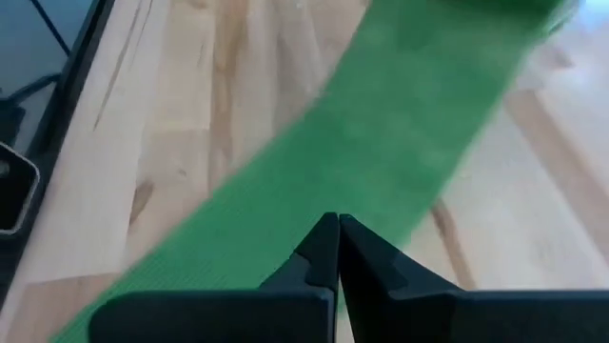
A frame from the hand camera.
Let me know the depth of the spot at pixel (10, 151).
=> 0.160 m
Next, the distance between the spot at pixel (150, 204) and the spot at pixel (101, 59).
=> 0.150 m
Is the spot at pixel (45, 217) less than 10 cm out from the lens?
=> no
